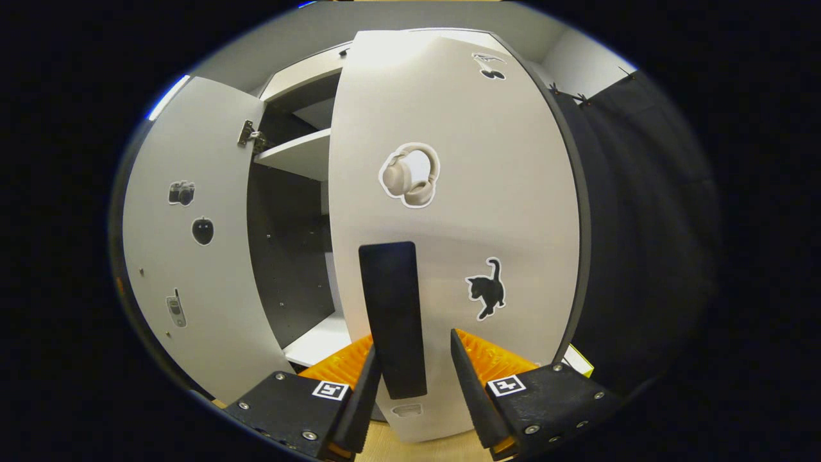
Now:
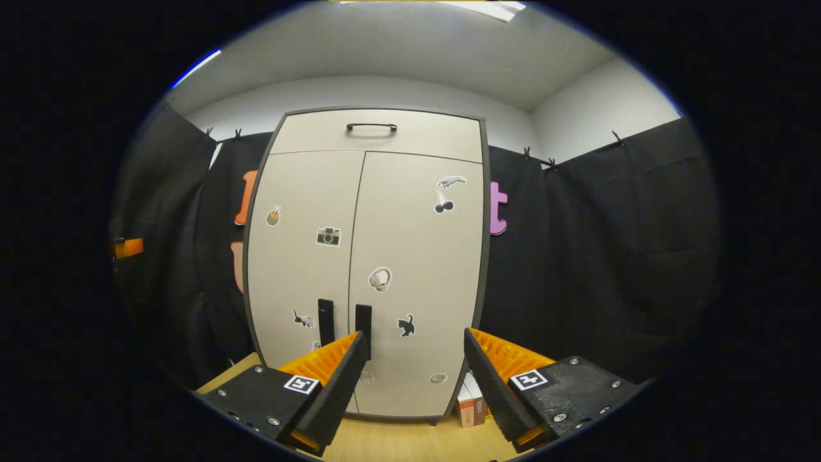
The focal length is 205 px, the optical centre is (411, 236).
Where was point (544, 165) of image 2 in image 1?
[576, 101]
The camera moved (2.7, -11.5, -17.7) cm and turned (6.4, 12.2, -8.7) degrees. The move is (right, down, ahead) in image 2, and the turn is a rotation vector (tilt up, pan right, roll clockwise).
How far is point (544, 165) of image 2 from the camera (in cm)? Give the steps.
Match in image 1: (576, 101)
Lens distortion: too large to triangulate
Depth by eye ≈ 96.3 cm
